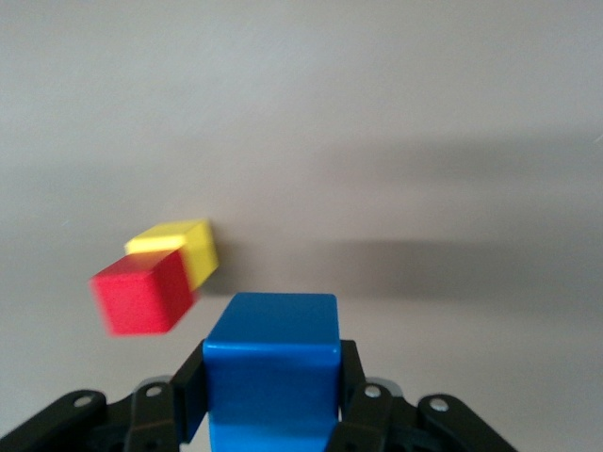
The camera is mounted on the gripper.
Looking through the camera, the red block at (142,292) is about 24.5 centimeters away.
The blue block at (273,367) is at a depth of 12.8 centimeters.
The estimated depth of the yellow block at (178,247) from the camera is 28.3 centimeters.
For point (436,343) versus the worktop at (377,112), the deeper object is point (436,343).
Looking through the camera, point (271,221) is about 32.1 centimeters away.
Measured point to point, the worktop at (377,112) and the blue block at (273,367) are 21.5 centimeters apart.
